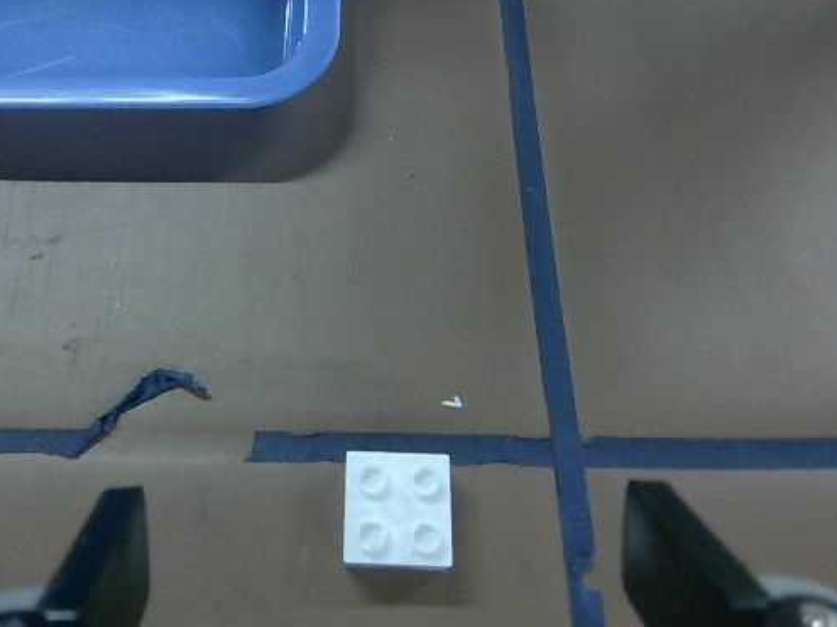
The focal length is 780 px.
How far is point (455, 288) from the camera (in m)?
0.29
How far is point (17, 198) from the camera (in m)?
0.31
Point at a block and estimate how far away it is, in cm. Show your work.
Pixel: (396, 526)
Endpoints: (397, 567), (400, 454)
Size in pixels = √((400 - 397)² + (567 - 454)²) = 113 px
True size ≈ 3.2 cm
Depth = focal length × true size / size in pixels = 780 × 3.2 / 113 = 22.1 cm
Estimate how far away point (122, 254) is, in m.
0.30
